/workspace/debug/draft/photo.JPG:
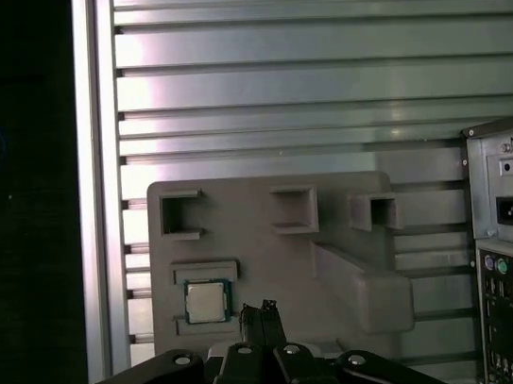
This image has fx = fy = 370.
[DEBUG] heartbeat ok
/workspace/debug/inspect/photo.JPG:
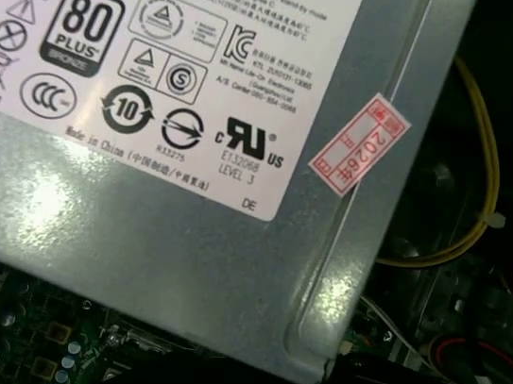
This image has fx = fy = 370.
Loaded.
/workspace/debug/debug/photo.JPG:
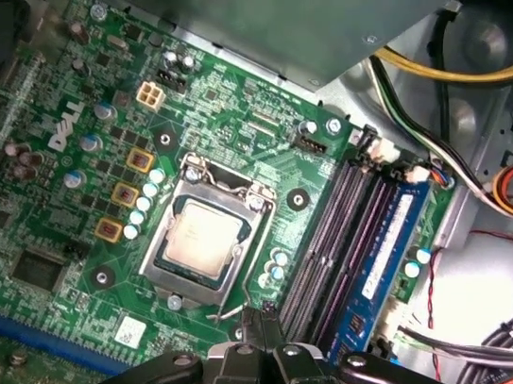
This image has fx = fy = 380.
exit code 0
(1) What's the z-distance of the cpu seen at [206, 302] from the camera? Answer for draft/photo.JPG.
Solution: Around 31.4 cm.
